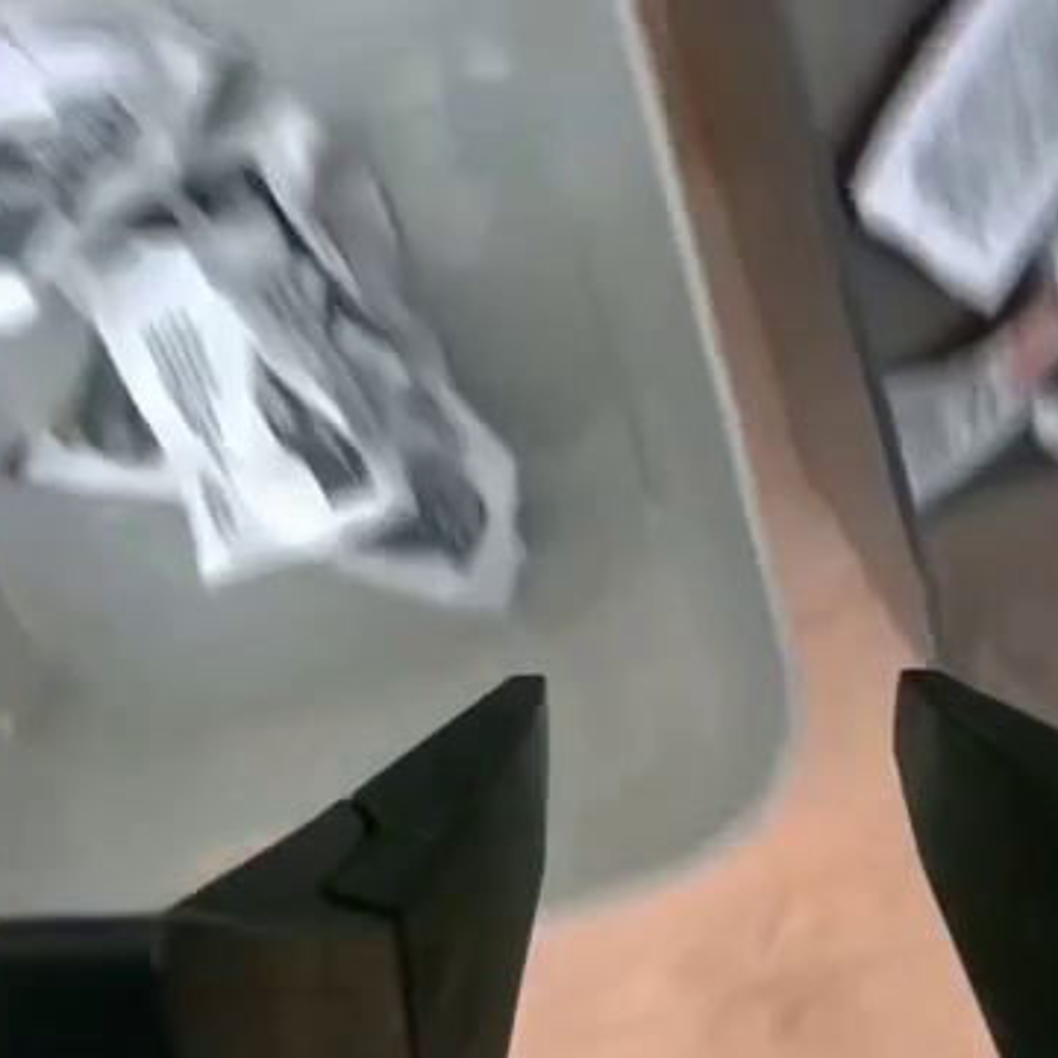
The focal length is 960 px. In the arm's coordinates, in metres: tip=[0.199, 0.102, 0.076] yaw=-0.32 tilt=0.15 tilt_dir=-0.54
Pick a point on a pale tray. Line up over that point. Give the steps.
Pale tray: pixel (533, 648)
Where the gripper would land: (621, 481)
Gap right in the picture ≈ -0.018 m
Gap up in the picture ≈ -0.035 m
Picture right, in the arm's axes = (cos(yaw), sin(yaw)) = (cos(-0.32), sin(-0.32)) = (0.949, -0.315)
Picture up, in the arm's axes = (-sin(yaw), cos(yaw)) = (0.315, 0.949)
Move = gap right · picture right + gap up · picture up = -0.018 · (0.949, -0.315) + (-0.035) · (0.315, 0.949) = (-0.028, -0.028) m
Target = tip + move = (0.199, 0.102) + (-0.028, -0.028) = (0.171, 0.074) m
Length of the move = √((-0.028)² + (-0.028)²) = 0.040 m
Lined up before moving (within 0.02 m)? 0.040 ≥ 0.02, so no
